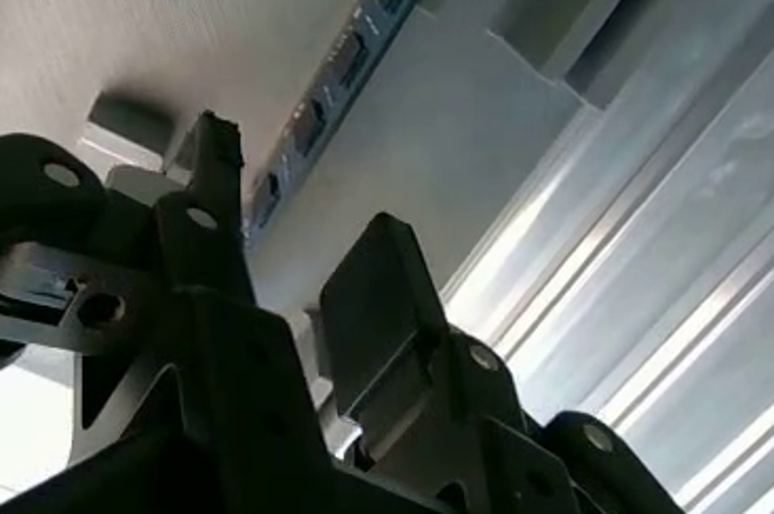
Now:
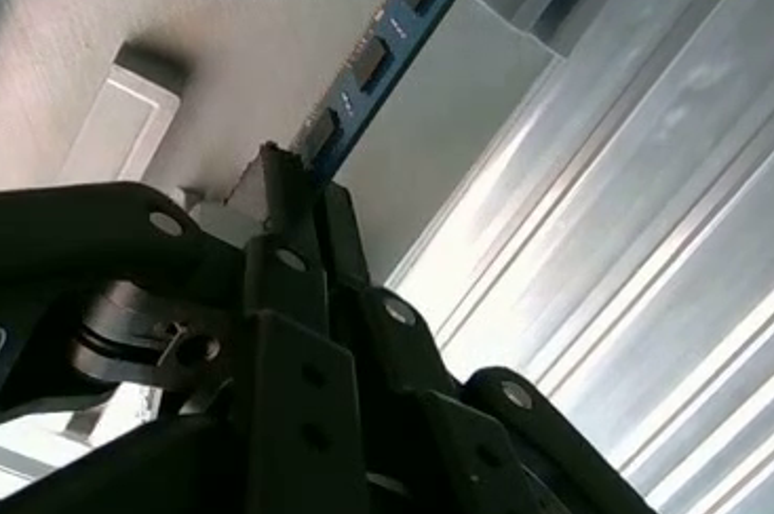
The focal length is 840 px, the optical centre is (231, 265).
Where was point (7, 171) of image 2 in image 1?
out of view
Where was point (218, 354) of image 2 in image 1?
moved
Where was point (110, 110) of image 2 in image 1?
hidden
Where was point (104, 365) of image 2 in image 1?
moved
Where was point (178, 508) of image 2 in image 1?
on the gripper
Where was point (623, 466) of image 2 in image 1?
out of view
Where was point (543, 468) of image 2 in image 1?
on the gripper
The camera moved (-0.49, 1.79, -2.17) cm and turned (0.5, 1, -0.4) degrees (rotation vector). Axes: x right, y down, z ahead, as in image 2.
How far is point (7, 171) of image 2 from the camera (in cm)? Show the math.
Same point in image 1: out of view, so can't triangulate
Depth by eye ≈ 21.0 cm
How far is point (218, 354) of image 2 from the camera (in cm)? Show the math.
Same point in image 1: it moved, so can't triangulate
Depth by eye ≈ 11.2 cm
